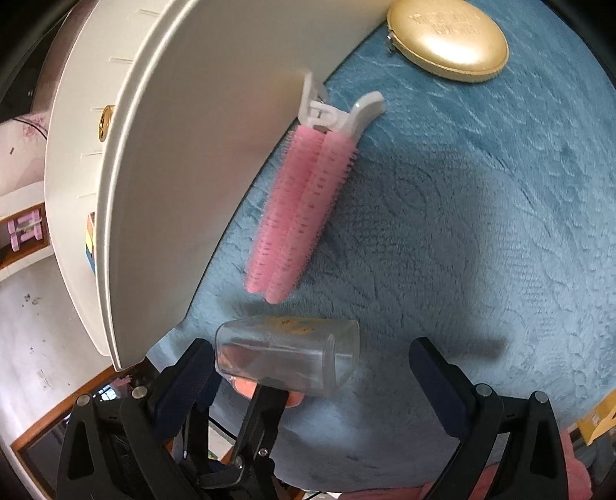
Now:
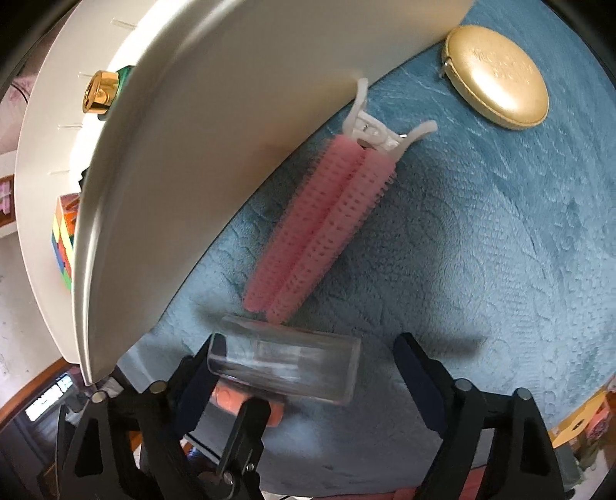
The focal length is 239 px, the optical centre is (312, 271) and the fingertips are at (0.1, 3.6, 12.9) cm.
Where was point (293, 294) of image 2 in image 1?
[284, 272]
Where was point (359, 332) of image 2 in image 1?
[356, 308]
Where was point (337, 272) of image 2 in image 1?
[327, 250]
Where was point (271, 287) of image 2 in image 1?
[265, 268]
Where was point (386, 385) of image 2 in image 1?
[394, 363]
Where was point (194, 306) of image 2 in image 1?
[213, 297]
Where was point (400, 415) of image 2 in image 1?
[415, 397]
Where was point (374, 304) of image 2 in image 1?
[366, 278]
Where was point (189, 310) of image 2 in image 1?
[210, 302]
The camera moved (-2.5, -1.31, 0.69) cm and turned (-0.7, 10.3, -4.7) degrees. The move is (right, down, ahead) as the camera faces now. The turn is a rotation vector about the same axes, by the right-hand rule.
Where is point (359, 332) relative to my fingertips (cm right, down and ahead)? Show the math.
In image 1: (356, 308)
Lens distortion: small
With the camera's turn undone = (356, 308) rotated by (0.7, -10.3, 4.7) degrees = (310, 306)
Parallax in x = 310 - 359 = -49 px
Pixels from centre = 310 - 312 = -2 px
Depth = (focal length × move right - pixels from centre × move ahead) / parallax = (239 × (-2.5) - (-2) × 0.69) / (-49) = (-597.5 - (-1.38)) / (-49) = -596.12 / (-49) = 12.2 cm
Right of the camera = (x - centre x) × depth / focal length = (359 - 312) × 12.2 / 239 = 2.4 cm
Down from the camera = (y - centre y) × depth / focal length = (332 - 271) × 12.2 / 239 = 3.1 cm
From the fingertips = (right, down, depth) - fingertips = (2.4, 3.1, 12.2) - (0.1, 3.6, 12.9) = (2.3, -0.5, -0.7) cm
Between the fingers? maybe
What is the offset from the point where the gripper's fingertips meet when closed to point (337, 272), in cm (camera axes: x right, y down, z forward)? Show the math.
In image 1: (327, 250)
Lens distortion: small
With the camera's turn undone = (327, 250) rotated by (0.7, -10.3, 4.7) degrees = (286, 246)
Parallax in x = 286 - 337 = -51 px
Pixels from centre = 286 - 312 = -26 px
Depth = (focal length × move right - pixels from centre × move ahead) / parallax = (239 × (-2.5) - (-26) × 0.69) / (-51) = (-597.5 - (-17.94)) / (-51) = -579.56 / (-51) = 11.4 cm
Right of the camera = (x - centre x) × depth / focal length = (337 - 312) × 11.4 / 239 = 1.2 cm
Down from the camera = (y - centre y) × depth / focal length = (272 - 271) × 11.4 / 239 = 0.0 cm
From the fingertips = (right, down, depth) - fingertips = (1.2, 0.0, 11.4) - (0.1, 3.6, 12.9) = (1.1, -3.6, -1.5) cm
Between the fingers? no
